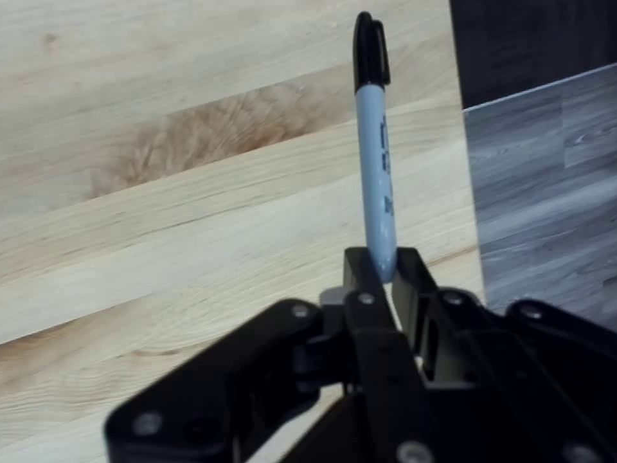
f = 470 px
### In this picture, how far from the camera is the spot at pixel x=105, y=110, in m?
0.327 metres.

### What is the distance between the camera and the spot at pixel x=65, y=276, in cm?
35.3 centimetres.

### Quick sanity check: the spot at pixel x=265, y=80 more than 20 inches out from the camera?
No.

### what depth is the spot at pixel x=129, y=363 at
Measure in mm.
386 millimetres.

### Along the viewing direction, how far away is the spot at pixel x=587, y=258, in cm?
164.8 centimetres.

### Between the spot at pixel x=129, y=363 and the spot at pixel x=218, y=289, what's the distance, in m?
0.095 metres.

